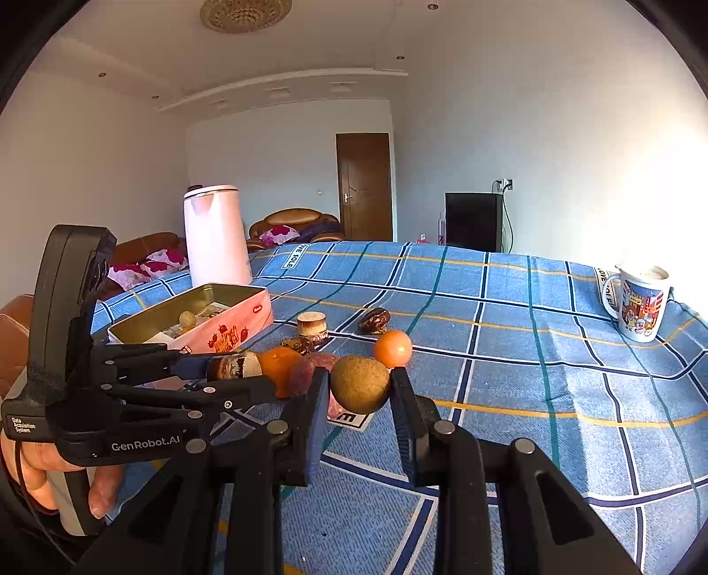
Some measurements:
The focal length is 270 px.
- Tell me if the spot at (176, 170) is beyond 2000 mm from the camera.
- Yes.
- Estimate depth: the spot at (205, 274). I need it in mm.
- About 480 mm.
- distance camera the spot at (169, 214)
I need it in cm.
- About 317.3 cm.
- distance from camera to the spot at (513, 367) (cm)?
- About 22.6 cm.
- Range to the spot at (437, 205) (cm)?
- About 271.9 cm.
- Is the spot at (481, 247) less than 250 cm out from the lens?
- Yes.
